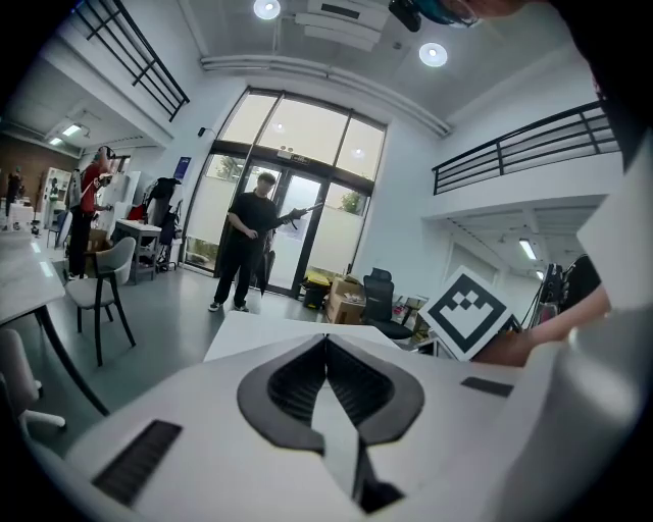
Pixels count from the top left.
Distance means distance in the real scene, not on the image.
line length pixel [387, 153] to pixel [340, 204]: 5.0 feet
pixel [344, 242] depth value: 10.1 feet
nearest to cam (pixel [233, 288]|pixel [340, 204]): Pixel [233, 288]
sensor-to-pixel [387, 153] distance: 9.0 feet
true distance pixel [344, 242] to pixel [382, 221]: 2.8 feet
